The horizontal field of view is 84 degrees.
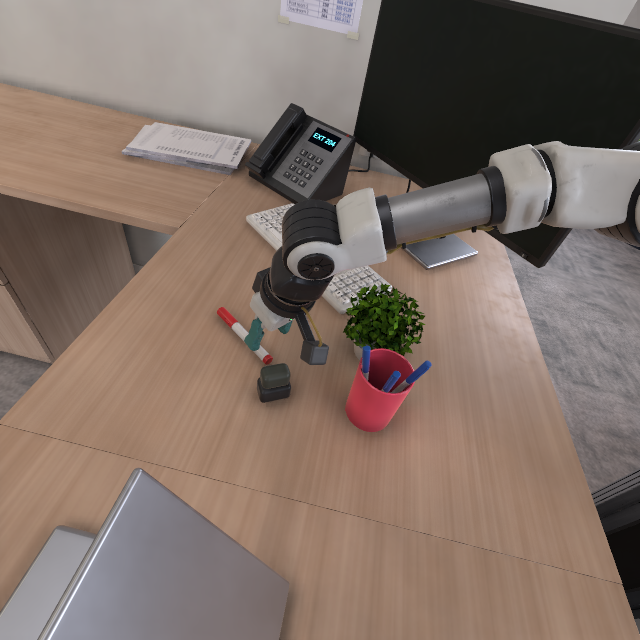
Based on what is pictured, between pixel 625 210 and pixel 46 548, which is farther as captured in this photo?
pixel 46 548

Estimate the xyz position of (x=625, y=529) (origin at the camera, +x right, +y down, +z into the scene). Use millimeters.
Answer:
(650, 446, 758)

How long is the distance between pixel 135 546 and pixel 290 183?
88.1 cm

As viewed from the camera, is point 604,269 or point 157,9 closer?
point 157,9

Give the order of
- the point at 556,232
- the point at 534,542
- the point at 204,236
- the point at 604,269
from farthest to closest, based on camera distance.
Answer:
the point at 604,269 → the point at 204,236 → the point at 556,232 → the point at 534,542

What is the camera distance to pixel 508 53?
1.924 feet

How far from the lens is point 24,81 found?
118.5 cm

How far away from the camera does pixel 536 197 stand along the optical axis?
0.980 feet

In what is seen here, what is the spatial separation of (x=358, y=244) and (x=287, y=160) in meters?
0.723

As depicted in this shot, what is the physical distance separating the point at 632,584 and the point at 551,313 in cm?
154.2

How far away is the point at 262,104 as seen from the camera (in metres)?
1.100

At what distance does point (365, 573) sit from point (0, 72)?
1746 mm

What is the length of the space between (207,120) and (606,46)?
3.457 feet

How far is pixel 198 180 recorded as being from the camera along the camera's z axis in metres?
0.936

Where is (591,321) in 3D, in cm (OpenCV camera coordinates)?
(156.1, 0.9, 204.9)

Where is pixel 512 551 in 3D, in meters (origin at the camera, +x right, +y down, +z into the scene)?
(0.229, 0.275, 0.423)

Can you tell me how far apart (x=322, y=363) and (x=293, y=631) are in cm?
26.0

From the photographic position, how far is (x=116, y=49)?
107.1 centimetres

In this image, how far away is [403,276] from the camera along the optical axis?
77.9 cm

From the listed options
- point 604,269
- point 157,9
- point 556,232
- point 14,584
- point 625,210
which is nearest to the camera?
point 625,210

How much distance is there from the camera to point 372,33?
93.6 cm

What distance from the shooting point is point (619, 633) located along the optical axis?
38.3cm

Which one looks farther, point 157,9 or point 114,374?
point 157,9
